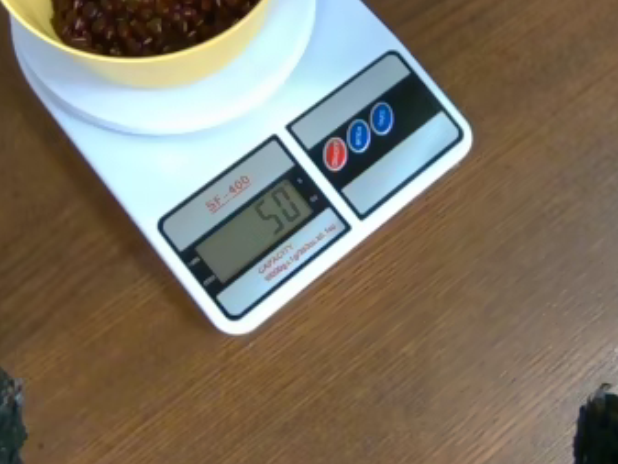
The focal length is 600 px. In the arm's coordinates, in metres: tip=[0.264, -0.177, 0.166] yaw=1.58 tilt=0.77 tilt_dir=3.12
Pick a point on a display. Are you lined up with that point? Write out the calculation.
Display: pixel (253, 228)
Where the gripper would land if lowered vertically: (296, 409)
Error right in the picture: about -0.019 m
Error up in the picture: about 0.077 m
Picture right, in the arm's axes = (cos(yaw), sin(yaw)) = (cos(1.58), sin(1.58)) = (-0.009, 1.000)
Picture up, in the arm's axes = (-sin(yaw), cos(yaw)) = (-1.000, -0.009)
Move = error right * picture right + error up * picture up = -0.019 * (-0.009, 1.000) + 0.077 * (-1.000, -0.009) = (-0.077, -0.020) m
Target = tip + move = (0.264, -0.177) + (-0.077, -0.020) = (0.187, -0.197) m
Distance to move = sqrt((-0.077)^2 + (-0.020)^2) = 0.080 m
Lined up (within 0.02 m)? 0.080 >= 0.02, so no
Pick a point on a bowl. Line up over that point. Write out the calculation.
Bowl: pixel (162, 63)
Where the gripper would land if lowered vertically: (296, 409)
Error right in the picture: about -0.051 m
Error up in the picture: about 0.121 m
Picture right, in the arm's axes = (cos(yaw), sin(yaw)) = (cos(1.58), sin(1.58)) = (-0.009, 1.000)
Picture up, in the arm's axes = (-sin(yaw), cos(yaw)) = (-1.000, -0.009)
Move = error right * picture right + error up * picture up = -0.051 * (-0.009, 1.000) + 0.121 * (-1.000, -0.009) = (-0.121, -0.052) m
Target = tip + move = (0.264, -0.177) + (-0.121, -0.052) = (0.143, -0.229) m
Distance to move = sqrt((-0.121)^2 + (-0.052)^2) = 0.132 m
Already lined up (within 0.02 m)? 0.132 >= 0.02, so no
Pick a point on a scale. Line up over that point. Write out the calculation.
Scale: pixel (134, 110)
Where the gripper would land if lowered vertically: (296, 409)
Error right in the picture: about -0.073 m
Error up in the picture: about 0.125 m
Picture right, in the arm's axes = (cos(yaw), sin(yaw)) = (cos(1.58), sin(1.58)) = (-0.009, 1.000)
Picture up, in the arm's axes = (-sin(yaw), cos(yaw)) = (-1.000, -0.009)
Move = error right * picture right + error up * picture up = -0.073 * (-0.009, 1.000) + 0.125 * (-1.000, -0.009) = (-0.124, -0.074) m
Target = tip + move = (0.264, -0.177) + (-0.124, -0.074) = (0.140, -0.251) m
Distance to move = sqrt((-0.124)^2 + (-0.074)^2) = 0.144 m
Already lined up (within 0.02 m)? 0.144 >= 0.02, so no
